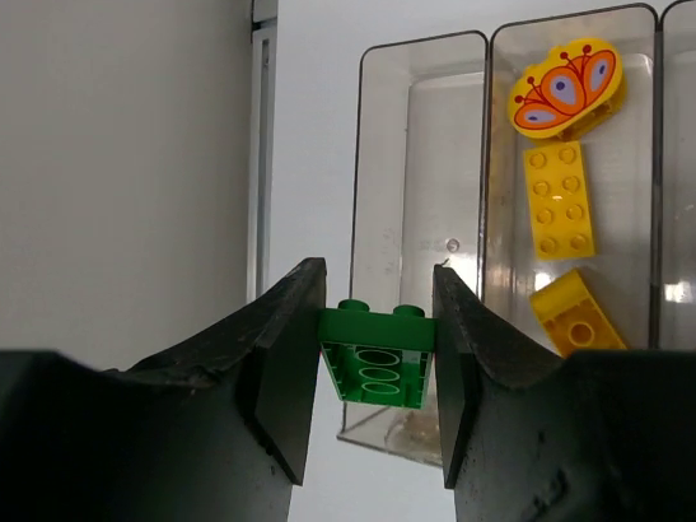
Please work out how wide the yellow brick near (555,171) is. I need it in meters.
0.031m or so.
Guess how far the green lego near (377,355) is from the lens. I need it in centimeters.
Estimated at 14.0cm.
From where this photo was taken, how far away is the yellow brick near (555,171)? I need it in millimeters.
Its depth is about 275mm.
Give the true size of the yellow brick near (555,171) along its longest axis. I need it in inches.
I make the yellow brick near (555,171) about 2.5in.
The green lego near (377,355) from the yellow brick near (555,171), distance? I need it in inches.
I'd say 6.9in.
